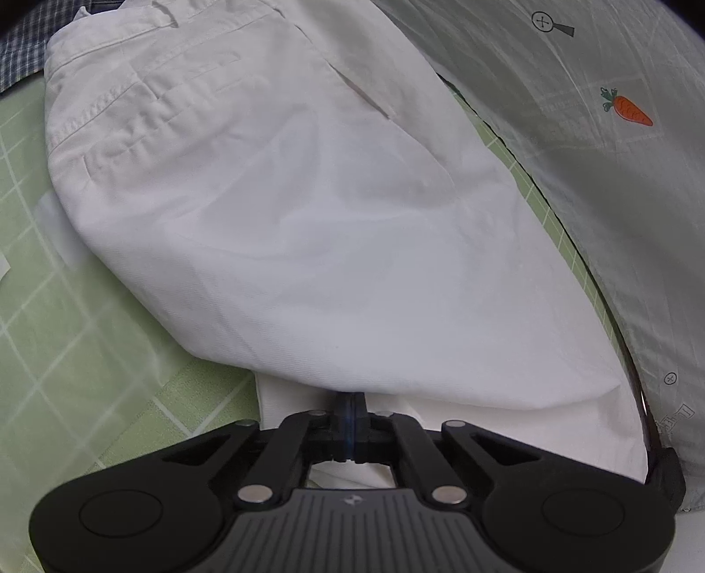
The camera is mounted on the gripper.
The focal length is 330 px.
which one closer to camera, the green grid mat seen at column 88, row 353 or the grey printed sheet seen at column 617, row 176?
the green grid mat

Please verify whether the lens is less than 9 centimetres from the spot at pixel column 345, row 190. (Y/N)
N

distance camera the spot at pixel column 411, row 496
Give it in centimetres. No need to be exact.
6 centimetres

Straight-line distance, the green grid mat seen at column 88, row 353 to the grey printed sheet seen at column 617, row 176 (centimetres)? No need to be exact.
53 centimetres

